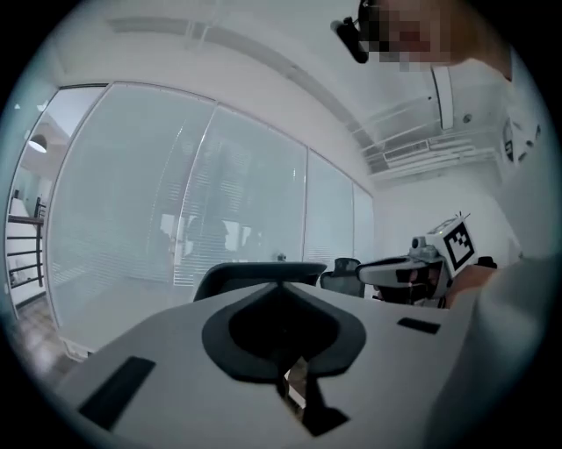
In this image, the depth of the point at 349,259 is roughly 1196 mm.
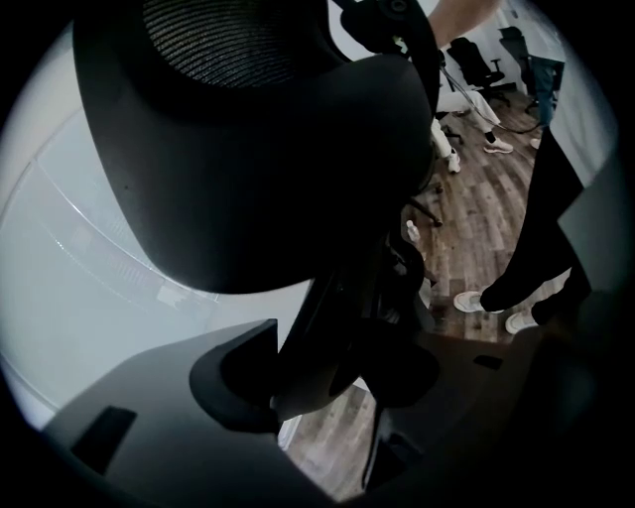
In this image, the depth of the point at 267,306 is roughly 758 mm.
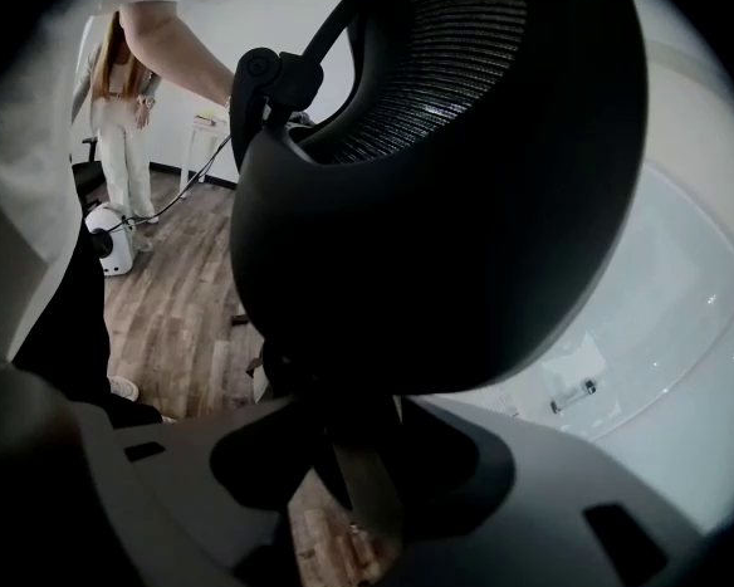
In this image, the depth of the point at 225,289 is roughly 1149 mm.
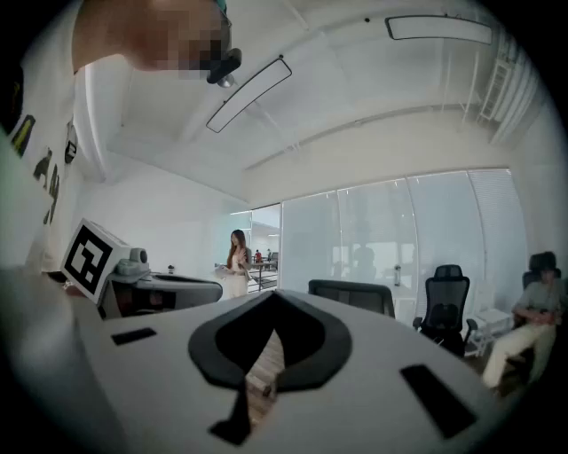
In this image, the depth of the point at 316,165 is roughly 2442 mm.
